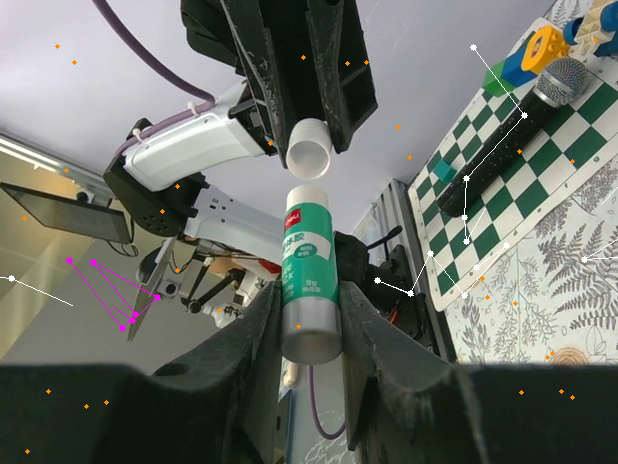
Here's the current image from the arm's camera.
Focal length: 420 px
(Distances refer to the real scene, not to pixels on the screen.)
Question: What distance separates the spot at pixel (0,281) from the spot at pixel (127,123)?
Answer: 133.6 inches.

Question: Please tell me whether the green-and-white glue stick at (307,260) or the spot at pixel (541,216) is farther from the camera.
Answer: The spot at pixel (541,216).

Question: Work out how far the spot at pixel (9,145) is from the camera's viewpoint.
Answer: 33.6 inches.

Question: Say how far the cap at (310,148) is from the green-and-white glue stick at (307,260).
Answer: 2.4 inches.

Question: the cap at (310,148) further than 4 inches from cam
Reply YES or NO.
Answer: YES.

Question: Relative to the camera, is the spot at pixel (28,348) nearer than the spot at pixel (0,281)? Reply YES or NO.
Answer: YES.

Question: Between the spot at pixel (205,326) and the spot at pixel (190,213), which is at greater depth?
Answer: The spot at pixel (205,326).

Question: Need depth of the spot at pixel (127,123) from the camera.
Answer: 33.1 inches.

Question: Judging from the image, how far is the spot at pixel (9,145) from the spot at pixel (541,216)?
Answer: 38.1 inches.

